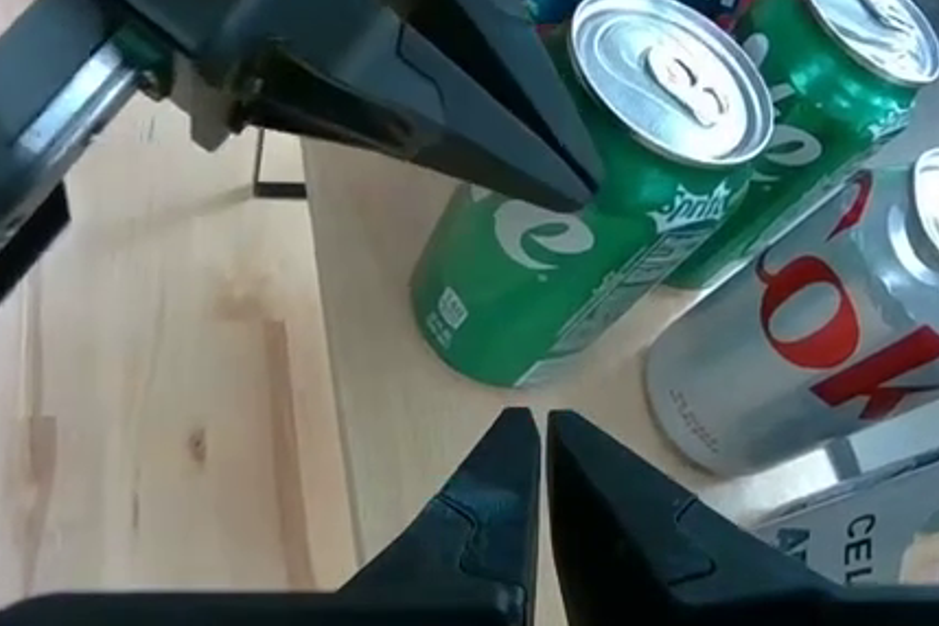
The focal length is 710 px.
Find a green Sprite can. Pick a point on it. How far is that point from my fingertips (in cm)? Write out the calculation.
Where the fingertips would meet: at (557, 445), depth ≈ 10.9 cm
Green Sprite can: at (528, 276), depth ≈ 19.3 cm
Forward = object depth - fingertip depth = 19.3 - 10.9 = 8.4 cm
Right of the fingertips ≈ 0.0 cm
Down from the fingertips ≈ -3.1 cm
Straight-line distance = sqrt(forward^2 + right^2 + down^2) = sqrt(8.4^2 + 0.0^2 + (-3.1)^2) = 9.0 cm
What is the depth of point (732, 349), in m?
0.23
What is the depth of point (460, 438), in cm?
23.7
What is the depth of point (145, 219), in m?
0.39
